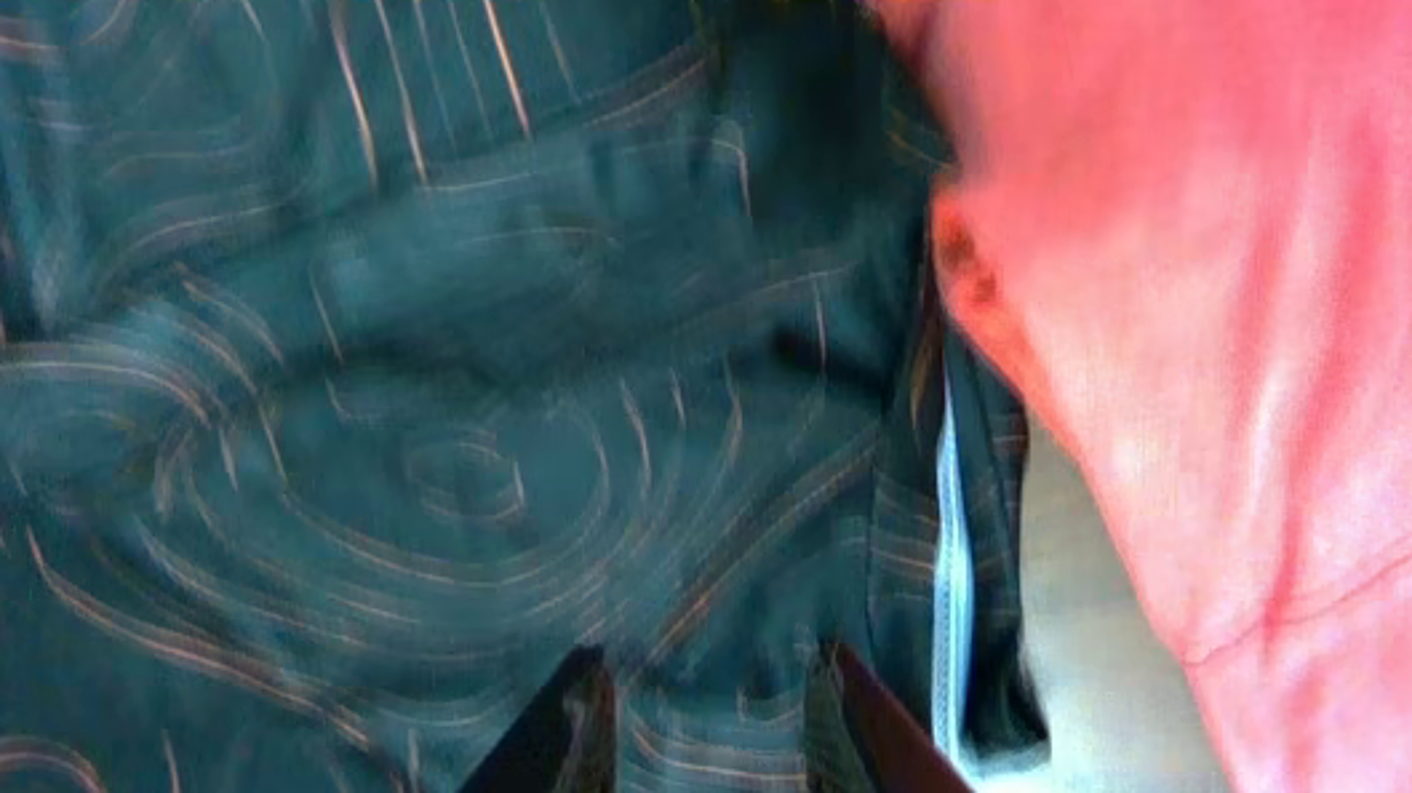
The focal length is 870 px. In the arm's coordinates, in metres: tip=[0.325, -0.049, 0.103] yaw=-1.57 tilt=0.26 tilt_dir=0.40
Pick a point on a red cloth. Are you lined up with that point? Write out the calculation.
Red cloth: at (1247, 94)
Where the gripper would land: (752, 450)
Gap right in the picture ≈ 0.096 m
Gap up in the picture ≈ 0.079 m
Picture right, in the arm's axes = (cos(yaw), sin(yaw)) = (cos(-1.57), sin(-1.57)) = (0.001, -1.000)
Picture up, in the arm's axes = (-sin(yaw), cos(yaw)) = (1.000, 0.001)
Move = gap right × picture right + gap up × picture up = 0.096 × (0.001, -1.000) + 0.079 × (1.000, 0.001) = (0.079, -0.096) m
Target = tip + move = (0.325, -0.049) + (0.079, -0.096) = (0.404, -0.145) m
Length of the move = √(0.079² + (-0.096)²) = 0.124 m
Lined up (within 0.02 m)? 0.124 ≥ 0.02, so no
